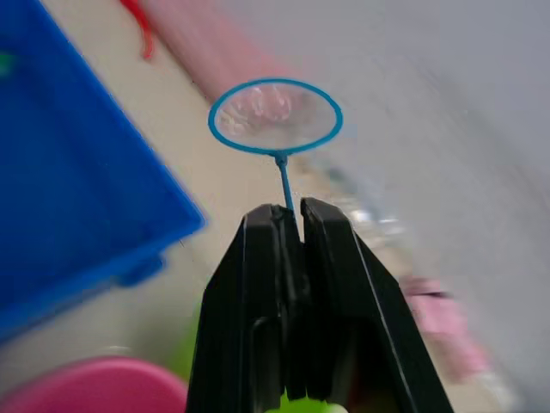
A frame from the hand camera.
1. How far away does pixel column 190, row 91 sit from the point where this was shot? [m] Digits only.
0.549
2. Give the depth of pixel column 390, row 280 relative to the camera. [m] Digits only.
0.065
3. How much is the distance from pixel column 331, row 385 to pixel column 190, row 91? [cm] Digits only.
55.2
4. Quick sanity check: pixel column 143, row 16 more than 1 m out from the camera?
no
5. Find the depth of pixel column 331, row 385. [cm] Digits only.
6.5
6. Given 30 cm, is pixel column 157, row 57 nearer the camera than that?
no
